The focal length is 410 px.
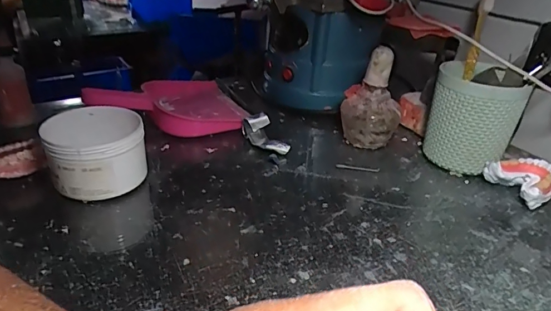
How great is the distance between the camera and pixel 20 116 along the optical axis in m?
0.53

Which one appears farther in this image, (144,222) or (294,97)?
(294,97)

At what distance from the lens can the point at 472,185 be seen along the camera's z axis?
45.9 centimetres

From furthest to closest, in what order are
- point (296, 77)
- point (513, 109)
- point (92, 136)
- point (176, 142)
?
point (296, 77)
point (176, 142)
point (513, 109)
point (92, 136)

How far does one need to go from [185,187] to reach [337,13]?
299mm

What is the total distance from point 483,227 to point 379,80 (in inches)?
7.75

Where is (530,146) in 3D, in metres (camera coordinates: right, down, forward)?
(0.343, -0.012, 0.554)

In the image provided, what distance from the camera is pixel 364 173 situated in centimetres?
46.7

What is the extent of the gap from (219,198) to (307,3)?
28.0 centimetres

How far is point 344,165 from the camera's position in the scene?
474 mm

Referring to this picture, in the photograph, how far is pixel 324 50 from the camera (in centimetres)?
56.2

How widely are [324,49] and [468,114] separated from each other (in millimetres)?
210

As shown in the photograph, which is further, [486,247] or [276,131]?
[276,131]

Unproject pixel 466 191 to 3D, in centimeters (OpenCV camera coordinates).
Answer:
(21.0, 4.0, 44.9)

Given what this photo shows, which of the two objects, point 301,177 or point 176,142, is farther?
point 176,142

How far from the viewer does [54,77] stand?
858 millimetres

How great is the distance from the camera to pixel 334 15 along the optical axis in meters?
0.54

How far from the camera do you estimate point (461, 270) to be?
33.9 centimetres

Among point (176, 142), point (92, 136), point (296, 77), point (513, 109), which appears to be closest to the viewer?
point (92, 136)

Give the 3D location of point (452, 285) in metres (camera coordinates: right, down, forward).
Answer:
(0.140, 0.103, 0.323)

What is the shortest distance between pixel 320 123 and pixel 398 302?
1.563 feet

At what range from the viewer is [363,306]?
0.12 meters

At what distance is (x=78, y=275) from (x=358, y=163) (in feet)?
1.03
